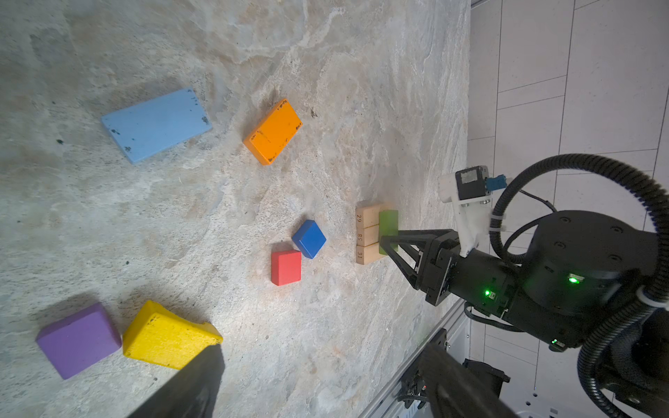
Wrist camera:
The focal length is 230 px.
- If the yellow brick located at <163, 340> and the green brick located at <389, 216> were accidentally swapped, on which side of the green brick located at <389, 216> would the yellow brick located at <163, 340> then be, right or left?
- right
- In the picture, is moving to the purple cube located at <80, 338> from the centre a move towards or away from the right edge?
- away from
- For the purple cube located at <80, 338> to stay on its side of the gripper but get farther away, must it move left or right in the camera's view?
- left
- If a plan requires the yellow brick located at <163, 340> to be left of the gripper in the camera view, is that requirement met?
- yes
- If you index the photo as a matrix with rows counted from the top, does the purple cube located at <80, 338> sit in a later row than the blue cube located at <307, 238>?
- yes
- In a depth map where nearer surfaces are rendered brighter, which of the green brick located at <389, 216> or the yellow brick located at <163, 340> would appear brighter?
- the yellow brick
